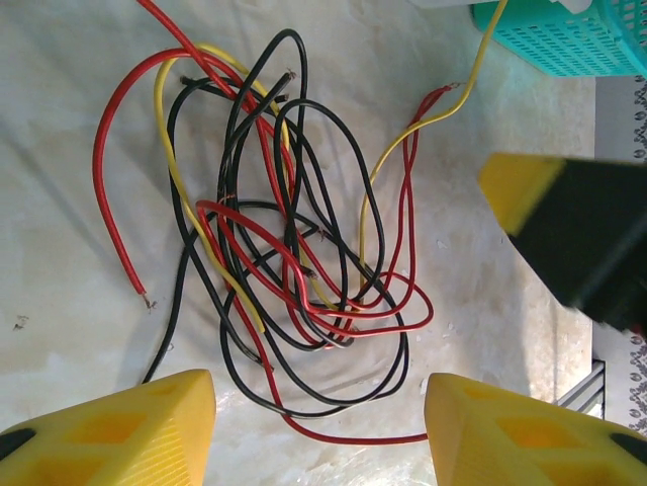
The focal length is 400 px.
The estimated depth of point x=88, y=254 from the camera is 159 mm.
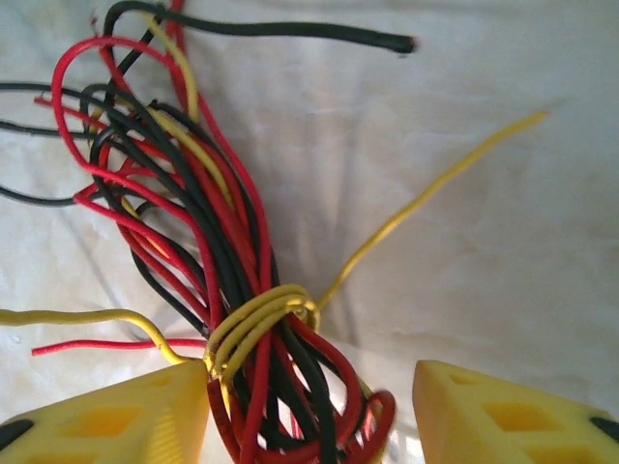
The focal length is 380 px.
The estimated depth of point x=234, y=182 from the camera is 124 mm.
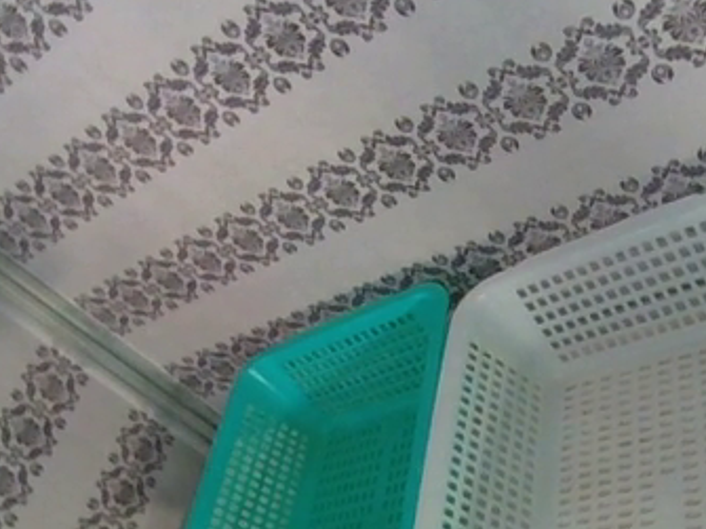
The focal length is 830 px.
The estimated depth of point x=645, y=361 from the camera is 635 mm.
